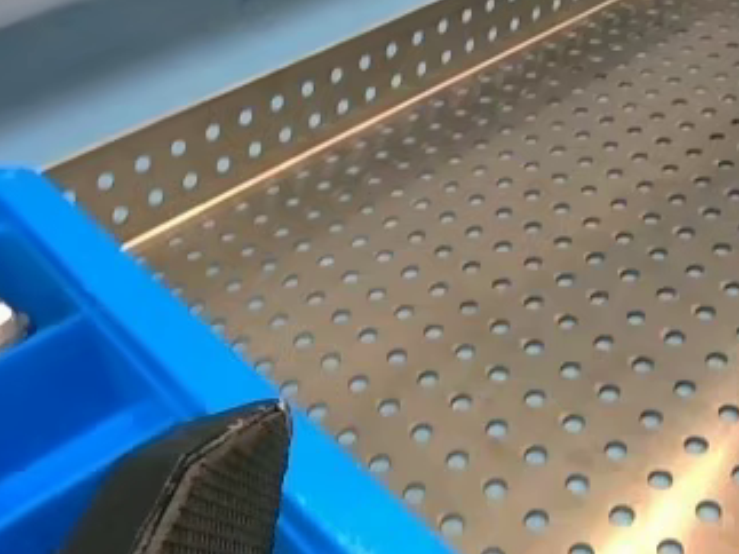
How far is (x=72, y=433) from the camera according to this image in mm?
246

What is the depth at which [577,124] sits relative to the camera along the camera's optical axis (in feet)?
1.237

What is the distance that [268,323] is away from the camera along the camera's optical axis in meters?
0.309

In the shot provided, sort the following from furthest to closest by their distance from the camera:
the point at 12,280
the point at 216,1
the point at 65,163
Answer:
the point at 216,1 → the point at 65,163 → the point at 12,280

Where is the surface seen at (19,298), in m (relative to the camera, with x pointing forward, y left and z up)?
(0.271, 0.098, -0.007)

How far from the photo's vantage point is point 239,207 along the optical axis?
1.232 ft

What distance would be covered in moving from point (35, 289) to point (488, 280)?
5.51 inches

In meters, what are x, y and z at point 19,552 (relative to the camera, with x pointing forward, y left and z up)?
(0.185, 0.068, -0.054)

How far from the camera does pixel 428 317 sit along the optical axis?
0.981ft

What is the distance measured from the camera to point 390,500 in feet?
0.497

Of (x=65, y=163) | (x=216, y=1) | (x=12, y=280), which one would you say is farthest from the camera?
(x=216, y=1)

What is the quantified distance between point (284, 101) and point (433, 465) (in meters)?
0.199

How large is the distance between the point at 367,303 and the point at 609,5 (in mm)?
257

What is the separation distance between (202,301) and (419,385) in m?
0.090

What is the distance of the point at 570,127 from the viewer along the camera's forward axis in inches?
14.82

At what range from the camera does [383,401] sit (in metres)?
0.273

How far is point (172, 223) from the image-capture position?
37.6 centimetres

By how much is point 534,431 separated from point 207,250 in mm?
156

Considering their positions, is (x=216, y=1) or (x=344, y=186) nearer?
(x=344, y=186)

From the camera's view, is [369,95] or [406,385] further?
[369,95]

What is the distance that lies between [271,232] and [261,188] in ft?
0.115

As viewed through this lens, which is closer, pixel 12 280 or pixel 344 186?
pixel 12 280

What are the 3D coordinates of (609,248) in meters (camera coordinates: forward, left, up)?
(0.309, -0.084, 0.010)
